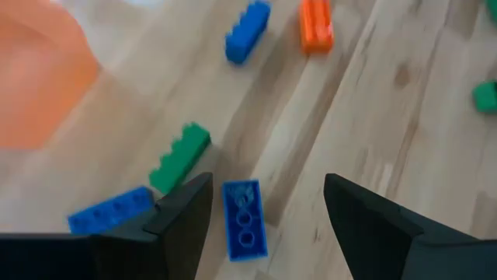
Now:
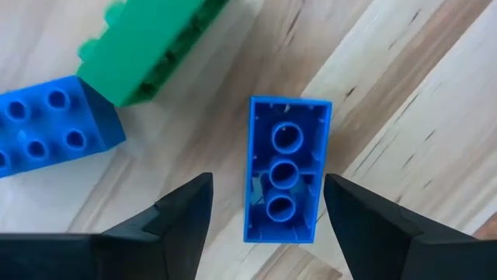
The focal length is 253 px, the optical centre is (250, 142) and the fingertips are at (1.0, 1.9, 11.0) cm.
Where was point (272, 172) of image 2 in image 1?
[238, 219]
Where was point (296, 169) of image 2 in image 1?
[250, 215]
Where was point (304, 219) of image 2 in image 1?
[260, 244]
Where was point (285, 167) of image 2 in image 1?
[245, 216]
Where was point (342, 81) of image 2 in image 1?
[266, 172]
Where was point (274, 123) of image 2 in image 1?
[235, 193]
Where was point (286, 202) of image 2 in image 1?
[249, 236]
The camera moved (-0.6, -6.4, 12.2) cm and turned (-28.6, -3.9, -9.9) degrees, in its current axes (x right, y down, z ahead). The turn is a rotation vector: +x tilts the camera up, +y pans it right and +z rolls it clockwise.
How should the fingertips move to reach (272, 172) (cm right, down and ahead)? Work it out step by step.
Same point in image 1: (238, 219)
Lens distortion: small
With the camera's turn undone = (238, 219) rotated by (28.6, 3.9, 9.9) degrees = (254, 89)
Disparity in y = 89 - 172 = -83 px
Pixels from centre = 89 - 142 = -53 px
Depth = (focal length * move down - pixels from centre * move ahead) / disparity = (253 * (-6.4) - (-53) * 12.2) / (-83) = (-1619.2 - (-646.6)) / (-83) = -972.6 / (-83) = 11.7 cm
Right of the camera = (x - centre x) * depth / focal length = (272 - 250) * 11.7 / 253 = 1.0 cm
Down from the camera = (y - centre y) * depth / focal length = (172 - 142) * 11.7 / 253 = 1.4 cm
Offset = (right, down, depth) - fingertips = (1.0, 1.4, 11.7) - (1.0, 1.9, 11.0) = (0.0, -0.5, 0.7) cm
Between the fingers? maybe
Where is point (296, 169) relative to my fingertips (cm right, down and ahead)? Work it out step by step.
Same point in image 1: (250, 215)
Lens distortion: small
With the camera's turn undone = (250, 215) rotated by (28.6, 3.9, 9.9) degrees = (266, 87)
Disparity in y = 87 - 169 = -82 px
Pixels from centre = 87 - 142 = -55 px
Depth = (focal length * move down - pixels from centre * move ahead) / disparity = (253 * (-6.4) - (-55) * 12.2) / (-82) = (-1619.2 - (-671)) / (-82) = -948.2 / (-82) = 11.6 cm
Right of the camera = (x - centre x) * depth / focal length = (296 - 250) * 11.6 / 253 = 2.1 cm
Down from the camera = (y - centre y) * depth / focal length = (169 - 142) * 11.6 / 253 = 1.2 cm
Offset = (right, down, depth) - fingertips = (2.1, 1.2, 11.6) - (1.0, 1.9, 11.0) = (1.1, -0.7, 0.6) cm
Between the fingers? maybe
